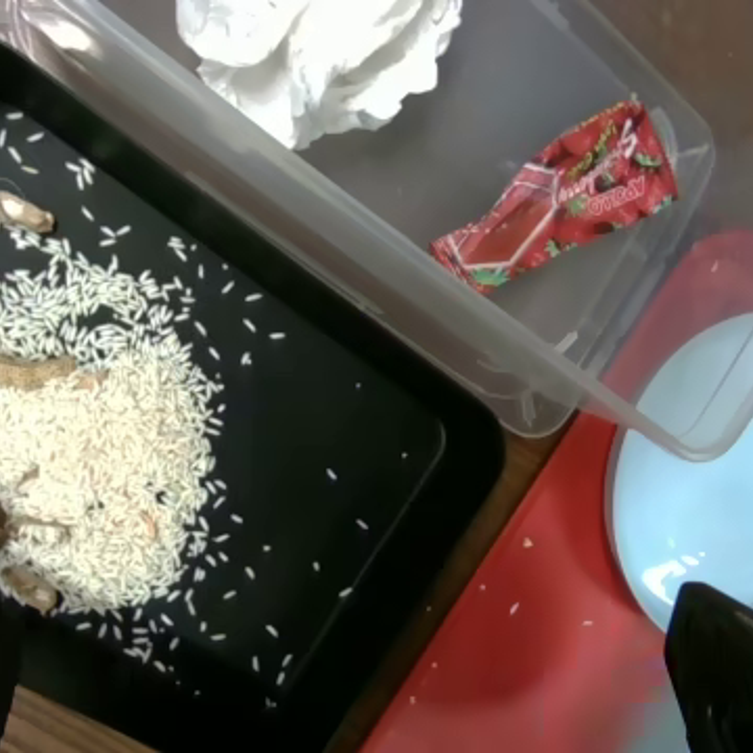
Prompt: Would a move to the left bring the gripper in line with the red wrapper? Reply YES or NO.
Response: NO

Prompt: Current distance from fingertips to the tray seen at [346, 411]? Report lengths in centimetres. Just the number.
Response: 21.8

Prompt: Along the direction of approach, how far does the red wrapper lie ahead of the tips? Report lengths in centimetres. Just the number.
Response: 25.8

